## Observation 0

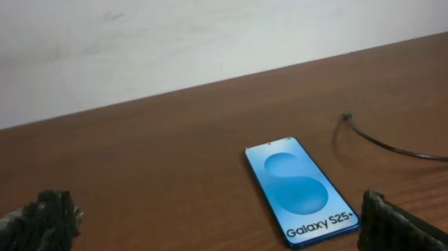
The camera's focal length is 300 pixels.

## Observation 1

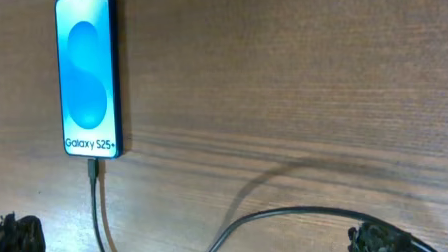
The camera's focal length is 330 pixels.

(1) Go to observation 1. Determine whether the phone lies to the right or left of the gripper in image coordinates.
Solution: left
